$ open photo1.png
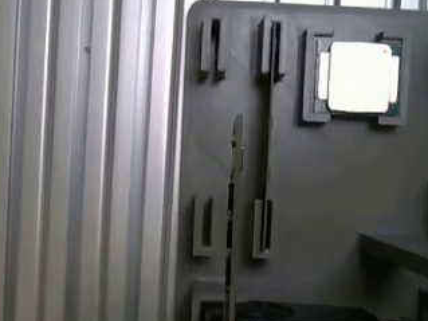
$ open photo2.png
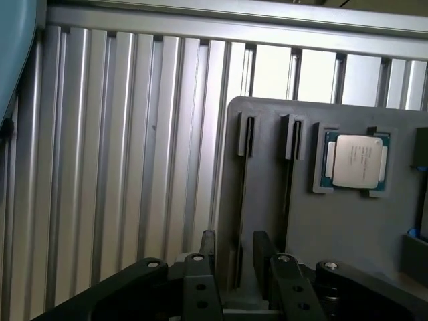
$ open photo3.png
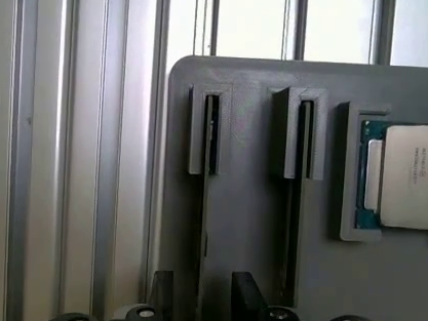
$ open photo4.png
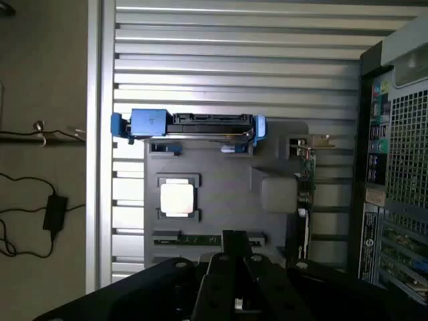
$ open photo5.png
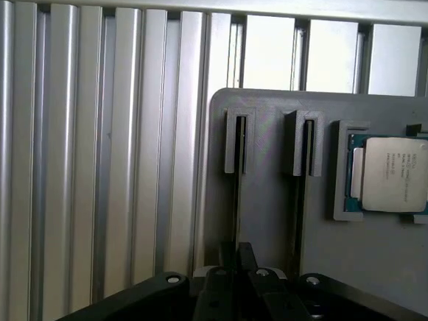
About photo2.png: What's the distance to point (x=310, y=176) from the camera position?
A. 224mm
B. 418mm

A

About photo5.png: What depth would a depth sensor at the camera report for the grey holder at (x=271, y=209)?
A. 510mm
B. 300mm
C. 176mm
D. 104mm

C

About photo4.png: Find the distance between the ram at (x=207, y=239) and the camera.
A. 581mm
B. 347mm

B

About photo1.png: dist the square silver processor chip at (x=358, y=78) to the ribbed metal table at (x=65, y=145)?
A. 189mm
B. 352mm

A

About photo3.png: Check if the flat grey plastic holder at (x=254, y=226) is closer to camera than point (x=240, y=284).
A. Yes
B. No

B

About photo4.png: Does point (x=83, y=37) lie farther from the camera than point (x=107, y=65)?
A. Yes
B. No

A

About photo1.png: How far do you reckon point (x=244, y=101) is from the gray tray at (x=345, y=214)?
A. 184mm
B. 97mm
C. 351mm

B

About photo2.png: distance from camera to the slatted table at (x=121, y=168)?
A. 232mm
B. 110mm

A

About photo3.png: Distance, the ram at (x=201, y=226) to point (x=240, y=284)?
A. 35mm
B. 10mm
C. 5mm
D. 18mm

A

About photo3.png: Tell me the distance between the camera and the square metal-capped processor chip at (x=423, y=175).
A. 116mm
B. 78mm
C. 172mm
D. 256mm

C

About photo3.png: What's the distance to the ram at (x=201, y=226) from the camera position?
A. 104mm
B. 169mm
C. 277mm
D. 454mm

B

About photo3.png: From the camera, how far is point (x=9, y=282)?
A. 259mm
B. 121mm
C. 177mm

C

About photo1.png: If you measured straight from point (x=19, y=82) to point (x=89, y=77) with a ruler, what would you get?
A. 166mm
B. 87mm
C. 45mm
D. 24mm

C

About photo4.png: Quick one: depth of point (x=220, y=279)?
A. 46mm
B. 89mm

B

